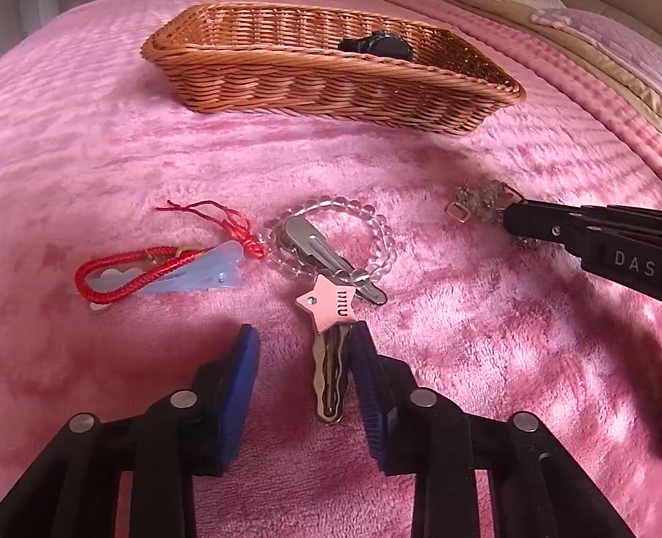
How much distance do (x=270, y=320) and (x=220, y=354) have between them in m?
0.023

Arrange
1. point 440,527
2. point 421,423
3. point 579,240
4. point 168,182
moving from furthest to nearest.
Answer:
1. point 168,182
2. point 579,240
3. point 421,423
4. point 440,527

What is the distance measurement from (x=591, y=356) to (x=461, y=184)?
0.134 metres

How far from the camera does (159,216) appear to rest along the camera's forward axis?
0.153 metres

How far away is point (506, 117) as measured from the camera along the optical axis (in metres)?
0.314

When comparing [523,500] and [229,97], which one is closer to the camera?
[523,500]

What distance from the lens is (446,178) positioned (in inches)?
8.29

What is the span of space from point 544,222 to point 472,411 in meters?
0.108

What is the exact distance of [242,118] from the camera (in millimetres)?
223

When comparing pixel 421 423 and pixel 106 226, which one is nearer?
pixel 421 423

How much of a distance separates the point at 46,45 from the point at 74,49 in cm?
16.6

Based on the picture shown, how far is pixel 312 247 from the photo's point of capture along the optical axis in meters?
0.148

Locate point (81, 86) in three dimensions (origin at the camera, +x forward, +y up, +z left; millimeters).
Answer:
(241, 181, 248)

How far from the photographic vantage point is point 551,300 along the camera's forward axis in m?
0.158

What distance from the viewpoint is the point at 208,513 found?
8.1 centimetres

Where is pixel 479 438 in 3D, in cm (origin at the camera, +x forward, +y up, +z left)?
(6.6, -3.8, -3.4)

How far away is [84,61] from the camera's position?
0.288 m

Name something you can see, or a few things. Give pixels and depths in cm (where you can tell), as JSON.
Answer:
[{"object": "blue clip", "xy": [209, 272], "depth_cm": 12.4}, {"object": "wicker basket", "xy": [283, 84], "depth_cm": 20.5}, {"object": "pink star charm", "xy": [328, 304], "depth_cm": 12.8}, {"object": "gold charm bracelet", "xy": [477, 203]}, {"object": "clear bead bracelet", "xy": [382, 237]}]
